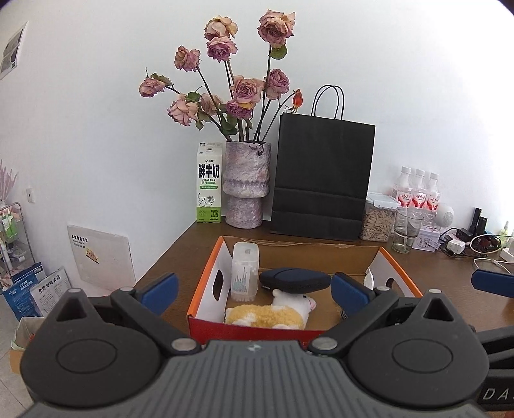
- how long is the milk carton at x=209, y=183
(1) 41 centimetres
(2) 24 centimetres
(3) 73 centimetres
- (2) 24 centimetres
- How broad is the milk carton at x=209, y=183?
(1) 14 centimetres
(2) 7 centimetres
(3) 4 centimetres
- (2) 7 centimetres
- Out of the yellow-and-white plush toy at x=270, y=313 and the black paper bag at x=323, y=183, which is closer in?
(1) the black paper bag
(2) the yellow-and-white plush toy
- (2) the yellow-and-white plush toy
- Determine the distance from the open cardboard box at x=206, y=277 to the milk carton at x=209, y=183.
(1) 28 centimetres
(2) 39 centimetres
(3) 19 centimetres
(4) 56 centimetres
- (2) 39 centimetres
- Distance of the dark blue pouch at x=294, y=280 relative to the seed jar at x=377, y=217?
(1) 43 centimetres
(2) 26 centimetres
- (1) 43 centimetres
